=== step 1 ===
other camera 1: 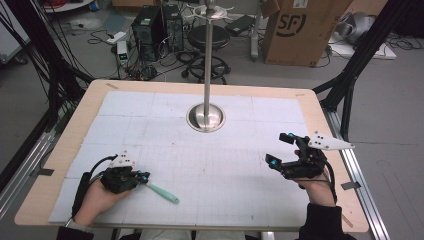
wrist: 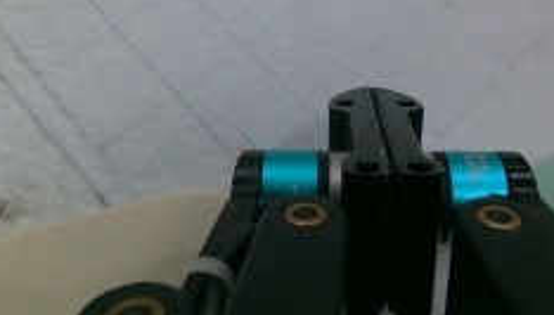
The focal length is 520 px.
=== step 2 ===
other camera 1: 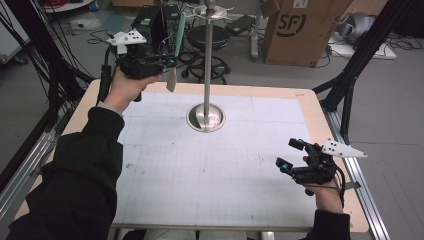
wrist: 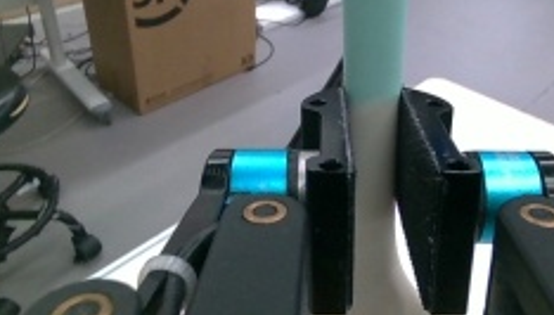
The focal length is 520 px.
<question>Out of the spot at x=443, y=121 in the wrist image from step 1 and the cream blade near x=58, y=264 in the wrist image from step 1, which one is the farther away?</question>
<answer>spot at x=443, y=121 in the wrist image from step 1</answer>
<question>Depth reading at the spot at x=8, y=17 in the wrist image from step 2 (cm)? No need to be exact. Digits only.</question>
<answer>224</answer>
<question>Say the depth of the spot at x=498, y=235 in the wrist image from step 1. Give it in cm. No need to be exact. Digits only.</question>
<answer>7</answer>
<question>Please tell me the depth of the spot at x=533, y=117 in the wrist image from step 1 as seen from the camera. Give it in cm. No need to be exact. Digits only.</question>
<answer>12</answer>
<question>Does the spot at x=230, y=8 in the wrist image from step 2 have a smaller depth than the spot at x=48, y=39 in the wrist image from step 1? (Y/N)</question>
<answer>N</answer>
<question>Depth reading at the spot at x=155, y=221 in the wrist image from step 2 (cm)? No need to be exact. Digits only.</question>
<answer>140</answer>
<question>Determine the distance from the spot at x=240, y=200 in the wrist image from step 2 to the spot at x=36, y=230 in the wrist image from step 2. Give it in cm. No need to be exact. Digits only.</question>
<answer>124</answer>
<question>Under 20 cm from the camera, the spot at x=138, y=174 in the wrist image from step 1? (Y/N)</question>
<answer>Y</answer>
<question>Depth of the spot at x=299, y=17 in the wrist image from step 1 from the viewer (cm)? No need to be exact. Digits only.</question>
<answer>13</answer>
